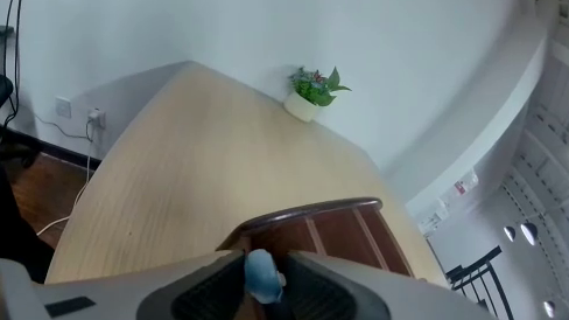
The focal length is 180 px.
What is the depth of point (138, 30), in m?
0.43
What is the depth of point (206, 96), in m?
0.40
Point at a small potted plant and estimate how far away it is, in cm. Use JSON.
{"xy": [313, 90], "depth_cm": 58.8}
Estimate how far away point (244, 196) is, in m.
0.24
